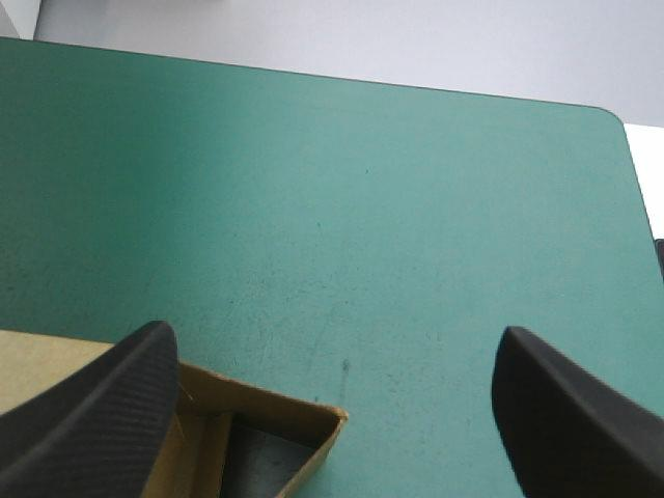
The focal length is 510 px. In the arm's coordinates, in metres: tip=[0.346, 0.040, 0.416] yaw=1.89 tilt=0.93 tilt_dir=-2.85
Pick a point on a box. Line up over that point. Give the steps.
Box: at (241, 440)
Spot straight below the gripper: (307, 494)
Offset right in the picture ≈ -0.055 m
Offset up in the picture ≈ 0.037 m
Picture right, in the arm's axes = (cos(yaw), sin(yaw)) = (cos(1.89), sin(1.89)) = (-0.314, 0.949)
Picture up, in the arm's axes = (-sin(yaw), cos(yaw)) = (-0.949, -0.314)
Move = offset right × picture right + offset up × picture up = -0.055 × (-0.314, 0.949) + 0.037 × (-0.949, -0.314) = (-0.018, -0.064) m
Target = tip + move = (0.346, 0.040) + (-0.018, -0.064) = (0.328, -0.024) m
Distance to move = √((-0.018)² + (-0.064)²) = 0.066 m
Already lined up (within 0.02 m)? 0.066 ≥ 0.02, so no
